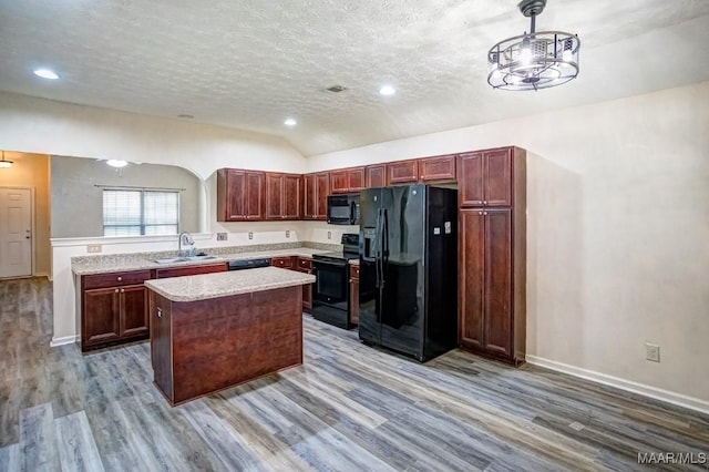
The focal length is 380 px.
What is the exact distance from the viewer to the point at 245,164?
587 centimetres

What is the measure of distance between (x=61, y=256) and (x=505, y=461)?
4.88 m

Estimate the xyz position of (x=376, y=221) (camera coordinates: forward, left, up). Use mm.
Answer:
(4297, -243, 168)

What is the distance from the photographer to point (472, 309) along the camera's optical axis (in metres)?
4.05

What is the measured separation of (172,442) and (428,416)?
1785mm

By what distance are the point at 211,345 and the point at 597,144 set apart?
12.5 feet

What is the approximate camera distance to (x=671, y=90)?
3057 mm

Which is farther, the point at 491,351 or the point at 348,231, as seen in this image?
the point at 348,231

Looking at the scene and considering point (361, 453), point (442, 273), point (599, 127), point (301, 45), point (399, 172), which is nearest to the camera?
point (361, 453)

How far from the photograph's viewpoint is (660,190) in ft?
10.3

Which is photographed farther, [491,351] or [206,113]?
[206,113]

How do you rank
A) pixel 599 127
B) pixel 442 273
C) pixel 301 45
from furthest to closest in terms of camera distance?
pixel 442 273, pixel 599 127, pixel 301 45

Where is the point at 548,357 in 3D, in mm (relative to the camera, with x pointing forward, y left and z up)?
(3797, -1930, -1204)

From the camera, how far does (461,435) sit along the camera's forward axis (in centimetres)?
261

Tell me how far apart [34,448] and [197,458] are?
109 cm

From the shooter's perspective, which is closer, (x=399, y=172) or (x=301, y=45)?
(x=301, y=45)

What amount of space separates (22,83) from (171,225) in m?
2.21

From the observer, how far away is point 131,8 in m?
2.33

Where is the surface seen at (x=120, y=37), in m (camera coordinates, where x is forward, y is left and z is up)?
(2.71, 1.66, 1.41)

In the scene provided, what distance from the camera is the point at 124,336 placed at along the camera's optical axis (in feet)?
14.3

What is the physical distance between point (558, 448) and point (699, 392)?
1457mm

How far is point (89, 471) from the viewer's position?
223cm

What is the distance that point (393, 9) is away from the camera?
232 centimetres
